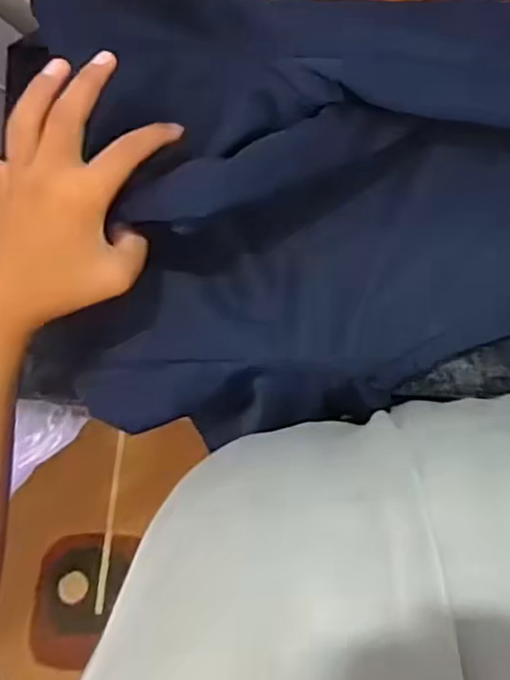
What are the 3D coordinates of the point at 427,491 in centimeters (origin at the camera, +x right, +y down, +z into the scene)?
(7.5, 6.2, 27.5)

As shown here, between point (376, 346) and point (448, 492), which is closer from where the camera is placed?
point (448, 492)

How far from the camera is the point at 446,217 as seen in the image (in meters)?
0.409

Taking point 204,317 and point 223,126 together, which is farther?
point 204,317

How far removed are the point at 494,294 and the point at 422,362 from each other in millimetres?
69

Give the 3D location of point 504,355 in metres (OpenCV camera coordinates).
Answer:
(0.175, 0.013, 0.421)

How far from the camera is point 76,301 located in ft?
1.256

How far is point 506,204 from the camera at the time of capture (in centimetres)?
39.4

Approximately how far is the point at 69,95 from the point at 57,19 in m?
0.107

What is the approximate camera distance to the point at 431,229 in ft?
1.355

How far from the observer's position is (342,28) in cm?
45.6

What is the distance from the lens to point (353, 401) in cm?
42.7

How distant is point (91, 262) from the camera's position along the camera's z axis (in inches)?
14.85

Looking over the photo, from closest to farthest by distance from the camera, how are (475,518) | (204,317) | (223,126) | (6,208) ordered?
(475,518), (6,208), (223,126), (204,317)

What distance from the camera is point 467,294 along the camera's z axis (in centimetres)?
41.1

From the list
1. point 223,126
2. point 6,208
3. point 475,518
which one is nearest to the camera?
point 475,518

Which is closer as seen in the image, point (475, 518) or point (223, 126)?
point (475, 518)

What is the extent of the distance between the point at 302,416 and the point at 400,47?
0.302 meters

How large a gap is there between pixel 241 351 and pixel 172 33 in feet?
0.765

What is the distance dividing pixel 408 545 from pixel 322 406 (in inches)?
7.40

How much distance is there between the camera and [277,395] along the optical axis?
444 mm

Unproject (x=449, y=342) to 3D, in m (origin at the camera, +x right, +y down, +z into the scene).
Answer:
(0.134, 0.002, 0.415)

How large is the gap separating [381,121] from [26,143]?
215 millimetres
